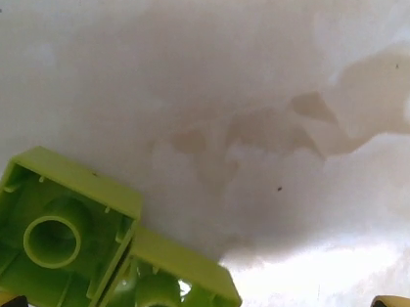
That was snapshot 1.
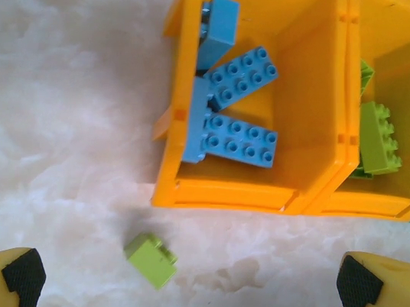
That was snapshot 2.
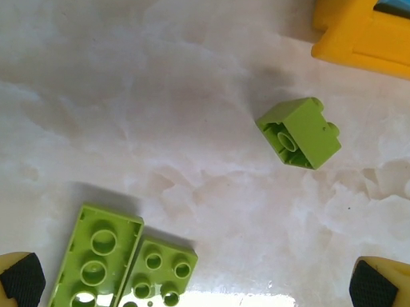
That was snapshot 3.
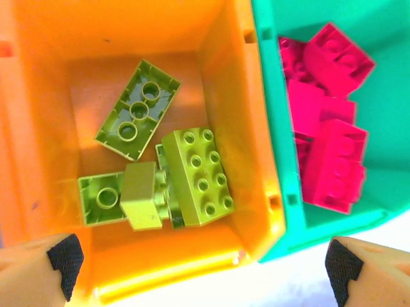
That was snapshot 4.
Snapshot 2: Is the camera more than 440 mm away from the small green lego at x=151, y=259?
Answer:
No
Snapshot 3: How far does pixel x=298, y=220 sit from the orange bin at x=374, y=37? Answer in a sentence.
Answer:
It's about 108 mm.
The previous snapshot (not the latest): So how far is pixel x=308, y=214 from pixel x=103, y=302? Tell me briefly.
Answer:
Around 127 mm, point to point.
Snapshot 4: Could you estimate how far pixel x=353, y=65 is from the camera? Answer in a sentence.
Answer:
The depth is 184 mm.
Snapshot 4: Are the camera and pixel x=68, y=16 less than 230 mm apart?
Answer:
Yes
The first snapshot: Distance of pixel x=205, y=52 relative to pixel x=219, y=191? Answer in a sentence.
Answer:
That's roughly 40 mm.
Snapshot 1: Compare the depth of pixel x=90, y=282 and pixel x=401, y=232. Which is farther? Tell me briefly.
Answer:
Pixel x=401, y=232, by depth.
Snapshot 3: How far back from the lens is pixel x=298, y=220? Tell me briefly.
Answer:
Close to 194 mm.
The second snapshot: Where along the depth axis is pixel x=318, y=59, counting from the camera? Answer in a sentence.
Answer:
It's roughly 226 mm from the lens.
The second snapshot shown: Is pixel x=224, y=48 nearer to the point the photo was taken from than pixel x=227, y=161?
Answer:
Yes
